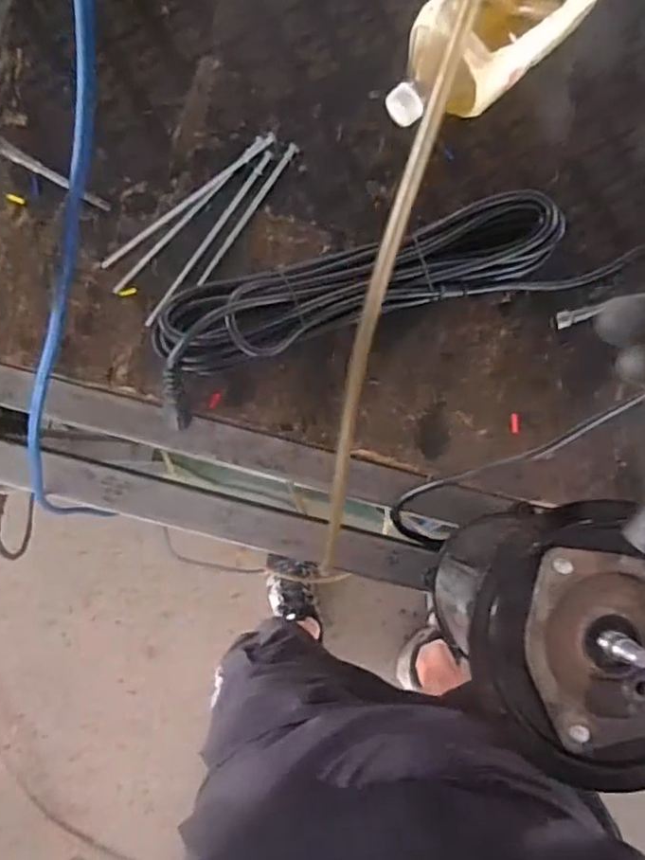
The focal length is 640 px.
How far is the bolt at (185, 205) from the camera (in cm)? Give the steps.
Opposite edges: (104, 269), (273, 133)
Physical size ≈ 19.1 cm
Size in the image = √((273 − 104)² + (269 − 133)²) = 217 px
Distance from the camera = focal length × physical size ÷ size in the image = 640 × 19.1 ÷ 217 = 56.3 cm
